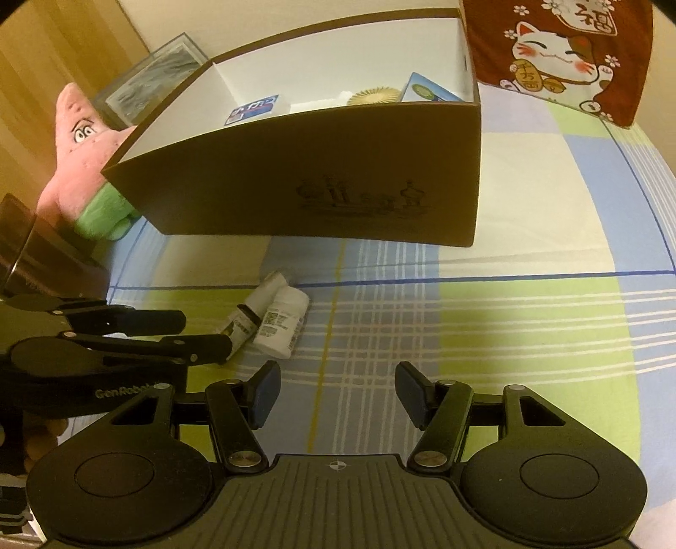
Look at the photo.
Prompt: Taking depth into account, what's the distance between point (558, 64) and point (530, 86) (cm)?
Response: 5.4

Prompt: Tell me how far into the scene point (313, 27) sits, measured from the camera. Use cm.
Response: 27.6

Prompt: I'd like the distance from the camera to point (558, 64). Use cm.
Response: 21.9

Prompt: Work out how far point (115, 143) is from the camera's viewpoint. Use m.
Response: 0.301

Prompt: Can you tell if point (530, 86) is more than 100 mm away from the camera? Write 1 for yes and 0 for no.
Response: 1

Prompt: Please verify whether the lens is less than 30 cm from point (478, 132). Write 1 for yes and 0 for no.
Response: 1

